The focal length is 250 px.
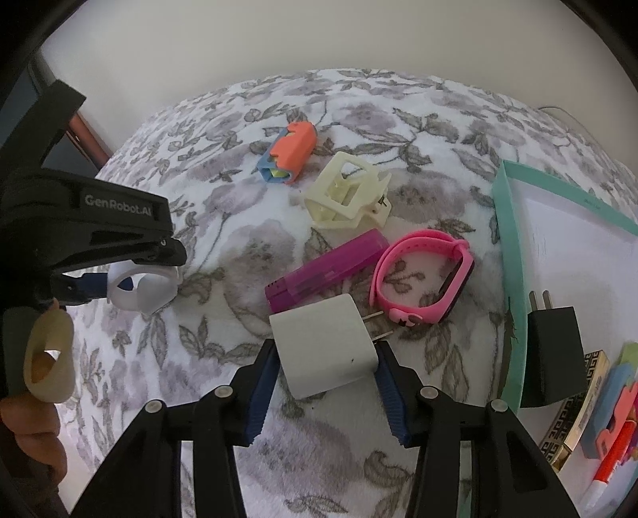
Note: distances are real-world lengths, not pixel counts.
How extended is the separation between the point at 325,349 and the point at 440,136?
22.2cm

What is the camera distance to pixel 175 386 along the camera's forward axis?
14.1 centimetres

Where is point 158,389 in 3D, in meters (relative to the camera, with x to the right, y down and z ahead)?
(-0.124, 0.082, 0.142)

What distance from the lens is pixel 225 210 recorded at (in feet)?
0.652

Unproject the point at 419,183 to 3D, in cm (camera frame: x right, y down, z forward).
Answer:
(7.5, -7.6, 17.0)

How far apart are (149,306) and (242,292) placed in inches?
3.17

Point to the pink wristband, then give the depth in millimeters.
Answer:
(423,279), 141 millimeters

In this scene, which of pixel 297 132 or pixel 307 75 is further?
pixel 307 75

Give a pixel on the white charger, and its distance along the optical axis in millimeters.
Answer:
(325, 351), 104 millimeters

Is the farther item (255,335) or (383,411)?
(255,335)

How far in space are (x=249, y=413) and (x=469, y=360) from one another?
0.117m

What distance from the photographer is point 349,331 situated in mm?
106

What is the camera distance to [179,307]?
0.167 metres

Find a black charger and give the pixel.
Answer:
(552,355)

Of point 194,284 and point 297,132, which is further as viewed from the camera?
point 297,132

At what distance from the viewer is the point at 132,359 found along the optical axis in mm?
156

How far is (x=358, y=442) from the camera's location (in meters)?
0.110

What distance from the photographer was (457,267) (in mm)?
124

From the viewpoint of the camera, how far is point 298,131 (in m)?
0.196

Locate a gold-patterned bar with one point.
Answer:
(578, 414)

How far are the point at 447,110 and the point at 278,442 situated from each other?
1.152ft
